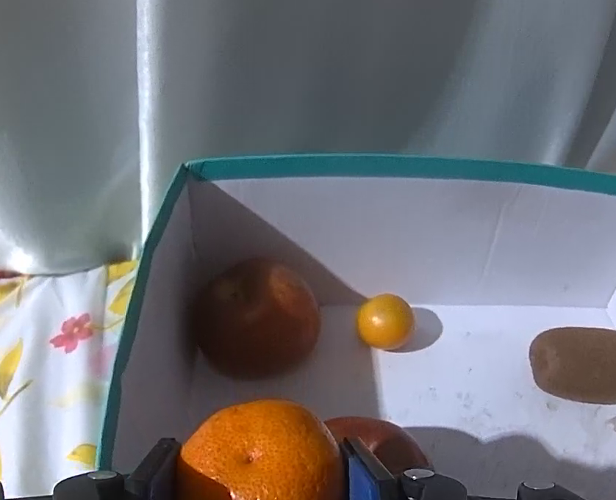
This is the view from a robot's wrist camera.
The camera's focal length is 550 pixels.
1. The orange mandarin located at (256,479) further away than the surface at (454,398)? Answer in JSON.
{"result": false}
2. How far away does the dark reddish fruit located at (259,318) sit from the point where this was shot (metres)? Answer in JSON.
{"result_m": 0.28}
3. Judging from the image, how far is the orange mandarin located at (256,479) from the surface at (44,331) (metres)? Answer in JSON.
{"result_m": 0.26}
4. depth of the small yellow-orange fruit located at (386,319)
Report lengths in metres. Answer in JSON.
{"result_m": 0.30}
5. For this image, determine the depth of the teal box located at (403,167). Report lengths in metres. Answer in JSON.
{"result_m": 0.28}
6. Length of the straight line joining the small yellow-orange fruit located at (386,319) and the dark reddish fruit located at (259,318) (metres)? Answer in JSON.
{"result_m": 0.07}
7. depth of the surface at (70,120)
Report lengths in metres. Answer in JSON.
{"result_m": 0.29}
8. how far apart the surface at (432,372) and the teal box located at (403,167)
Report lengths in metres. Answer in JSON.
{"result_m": 0.12}
